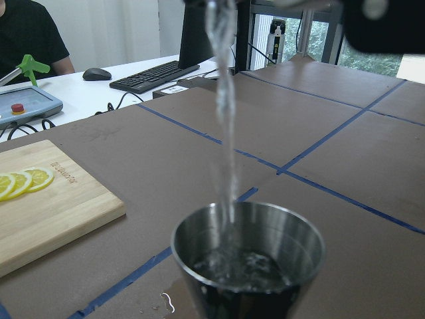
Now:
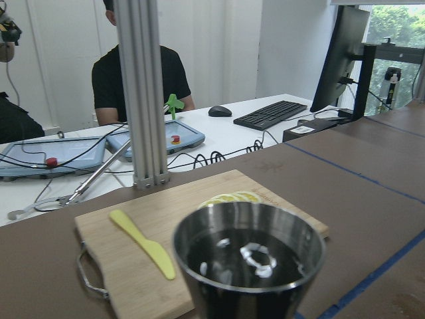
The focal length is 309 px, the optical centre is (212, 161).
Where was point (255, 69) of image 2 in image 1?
[157, 28]
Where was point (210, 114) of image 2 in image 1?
[84, 78]
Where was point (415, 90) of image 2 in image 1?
[298, 43]
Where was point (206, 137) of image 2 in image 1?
[67, 104]
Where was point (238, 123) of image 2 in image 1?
[113, 87]
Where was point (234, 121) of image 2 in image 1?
[110, 85]
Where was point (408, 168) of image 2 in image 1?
[261, 124]
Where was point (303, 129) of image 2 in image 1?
[175, 89]
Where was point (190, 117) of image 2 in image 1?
[59, 82]
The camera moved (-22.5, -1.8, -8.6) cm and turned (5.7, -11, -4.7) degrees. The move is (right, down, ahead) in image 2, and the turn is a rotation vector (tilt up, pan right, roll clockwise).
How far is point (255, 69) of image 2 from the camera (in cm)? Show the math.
Same point in image 1: (157, 28)
Lens distortion: small
Corrected for the turn = (157, 28) rotated by (-5.7, 11, 4.7) degrees = (227, 63)
Disparity in x = 227 - 255 = -28 px
Pixels from centre = 227 - 212 = 15 px
Depth = (focal length * move right - pixels from centre * move ahead) / disparity = (309 * (-22.5) - 15 * (-8.6)) / (-28) = (-6952.5 - (-129)) / (-28) = -6823.5 / (-28) = 243.7 cm
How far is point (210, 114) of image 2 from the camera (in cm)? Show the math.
Same point in image 1: (84, 78)
Lens distortion: small
Corrected for the turn = (84, 78) rotated by (-5.7, 11, 4.7) degrees = (156, 107)
Disparity in x = 156 - 210 = -54 px
Pixels from centre = 156 - 212 = -56 px
Depth = (focal length * move right - pixels from centre * move ahead) / disparity = (309 * (-22.5) - (-56) * (-8.6)) / (-54) = (-6952.5 - 481.6) / (-54) = -7434.1 / (-54) = 137.7 cm
